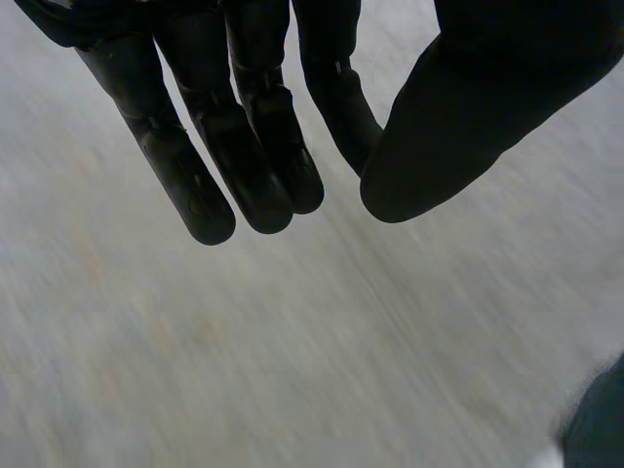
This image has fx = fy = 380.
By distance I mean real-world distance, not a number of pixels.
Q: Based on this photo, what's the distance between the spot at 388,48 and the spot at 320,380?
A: About 58.9 cm apart.
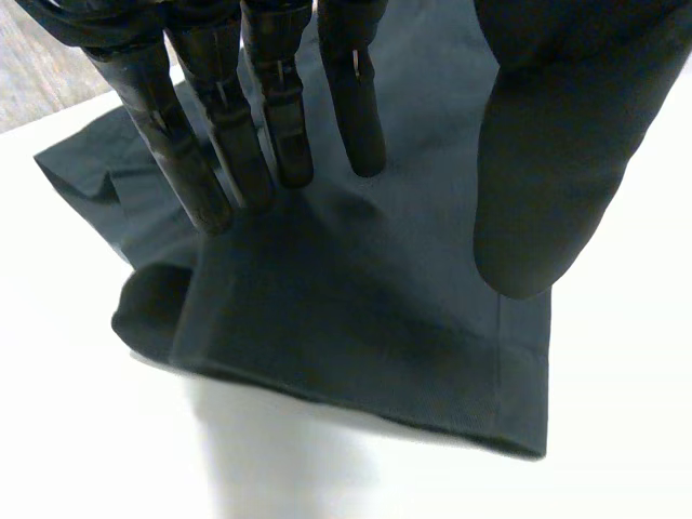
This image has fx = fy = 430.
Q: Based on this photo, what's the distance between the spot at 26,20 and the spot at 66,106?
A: About 11.6 cm apart.
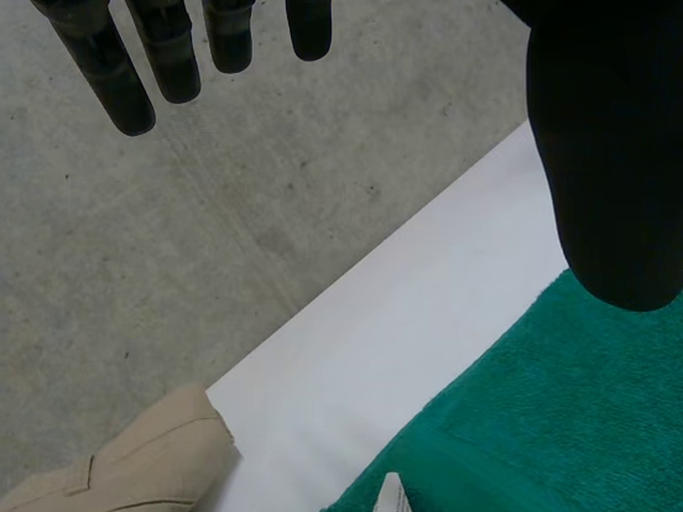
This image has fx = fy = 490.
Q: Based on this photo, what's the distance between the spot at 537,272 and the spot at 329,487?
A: About 23.5 cm apart.
